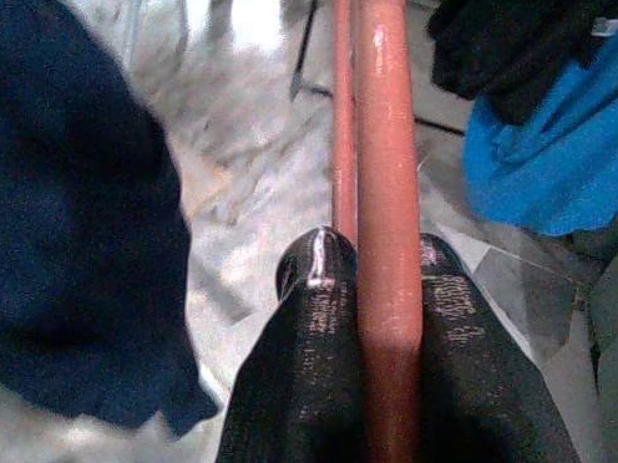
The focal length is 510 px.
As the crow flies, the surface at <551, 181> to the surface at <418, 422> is 35.7 inches.
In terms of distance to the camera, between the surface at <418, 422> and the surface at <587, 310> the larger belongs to the surface at <587, 310>.
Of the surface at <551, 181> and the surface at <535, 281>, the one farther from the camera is the surface at <535, 281>.
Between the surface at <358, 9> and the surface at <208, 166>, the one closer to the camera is the surface at <358, 9>.
